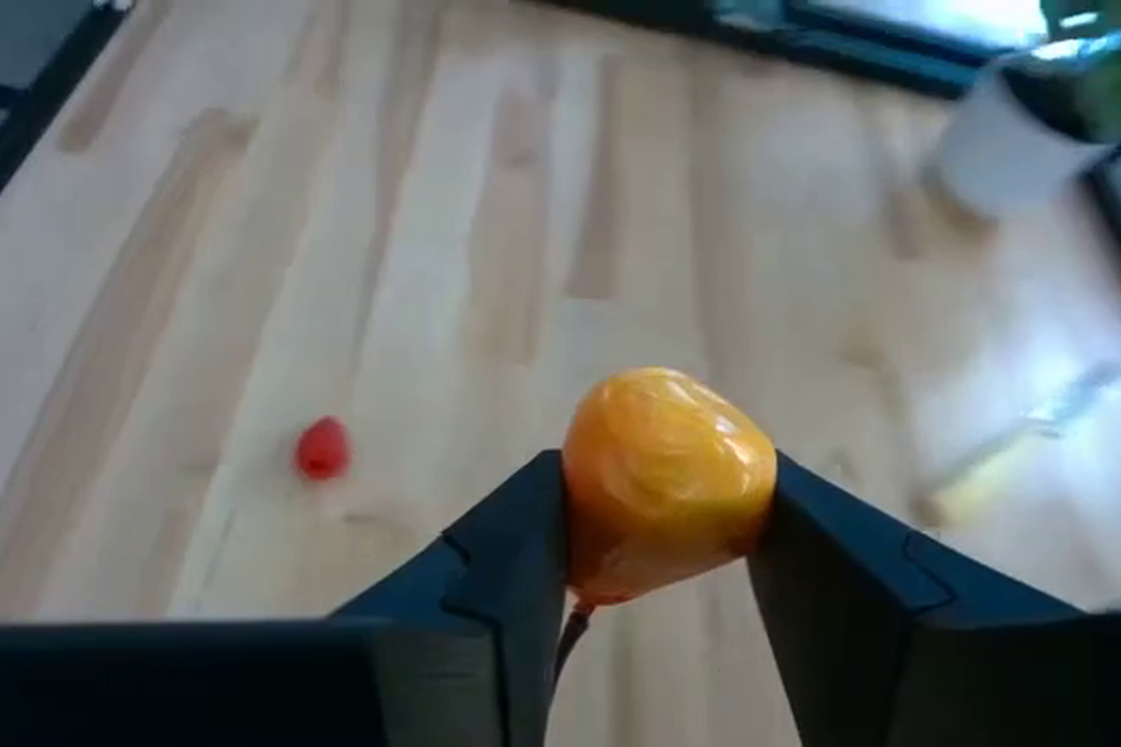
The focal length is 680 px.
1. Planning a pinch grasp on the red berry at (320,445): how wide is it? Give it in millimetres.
Roughly 24 mm
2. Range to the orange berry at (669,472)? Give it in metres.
Roughly 0.08 m
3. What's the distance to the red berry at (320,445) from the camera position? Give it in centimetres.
Roughly 30 cm
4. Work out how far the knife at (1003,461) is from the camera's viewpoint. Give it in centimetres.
Roughly 39 cm
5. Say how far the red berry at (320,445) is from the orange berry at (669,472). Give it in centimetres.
Roughly 25 cm
